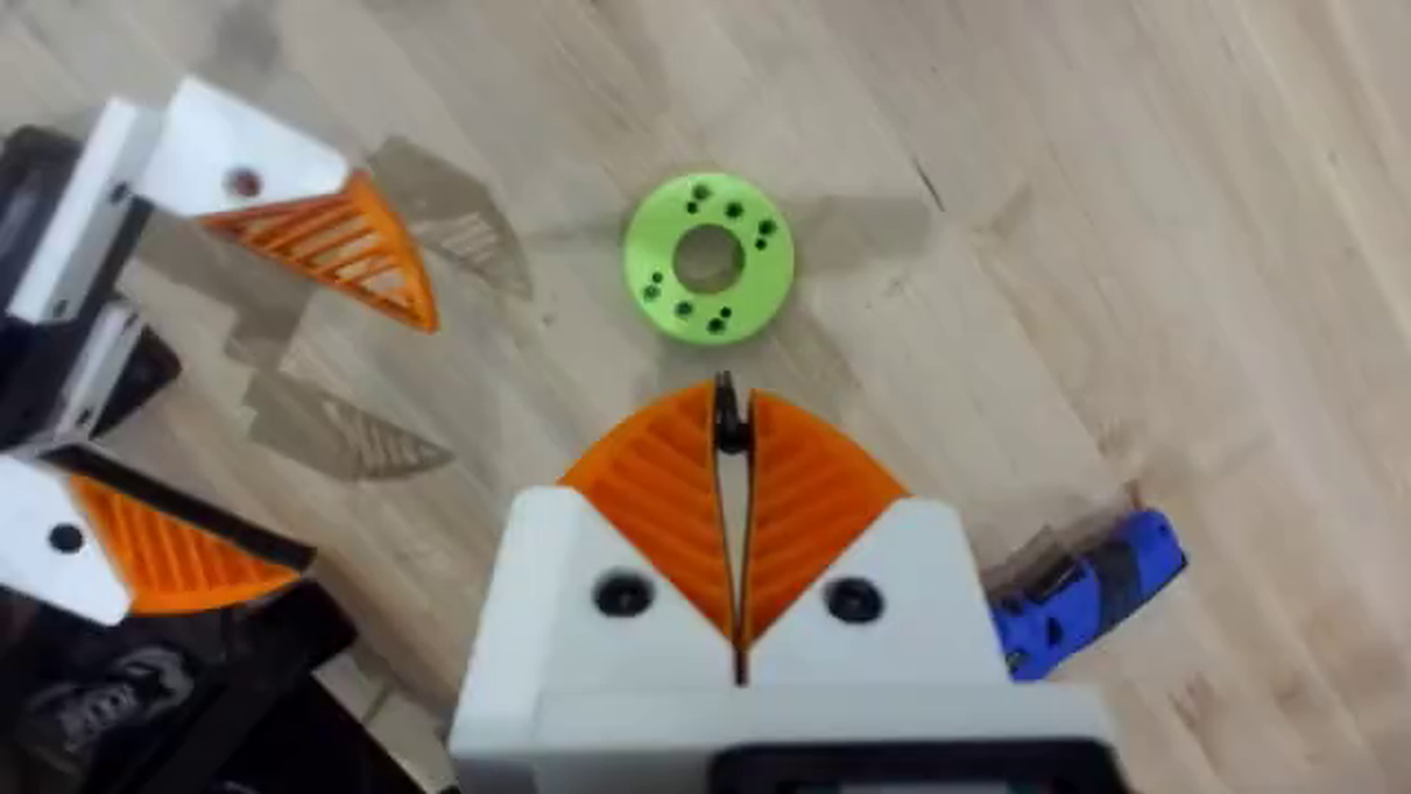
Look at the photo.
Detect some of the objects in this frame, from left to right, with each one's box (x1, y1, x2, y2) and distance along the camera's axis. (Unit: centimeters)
1. green round plastic disc: [624, 172, 794, 344]; 41.1 cm
2. blue power screwdriver: [990, 509, 1186, 682]; 45.8 cm

